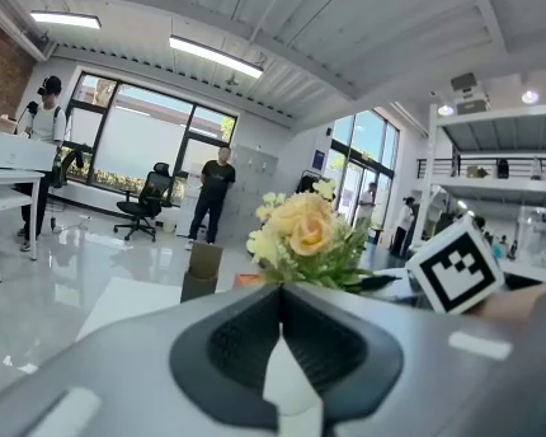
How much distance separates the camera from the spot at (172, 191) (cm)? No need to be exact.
348 cm
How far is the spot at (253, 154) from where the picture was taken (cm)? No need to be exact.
328 cm
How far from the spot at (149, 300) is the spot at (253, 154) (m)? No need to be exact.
3.16 m
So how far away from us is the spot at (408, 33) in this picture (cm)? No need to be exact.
105 cm
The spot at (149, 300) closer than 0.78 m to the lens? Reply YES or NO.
YES
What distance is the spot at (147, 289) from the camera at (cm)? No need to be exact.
48 cm
